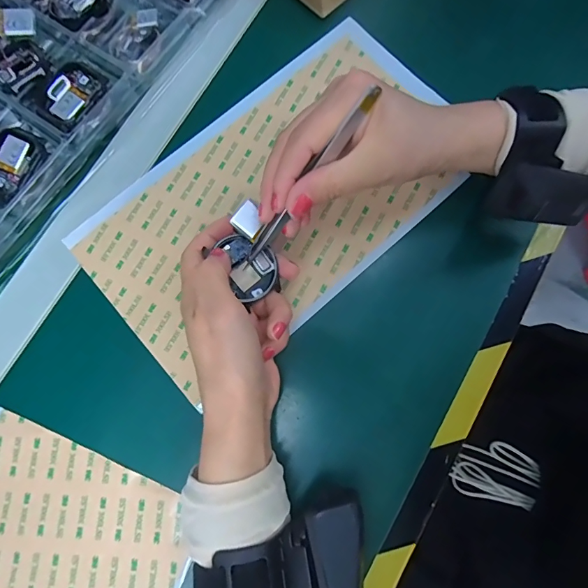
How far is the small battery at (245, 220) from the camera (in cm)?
26.5
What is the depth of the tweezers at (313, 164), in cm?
24.3
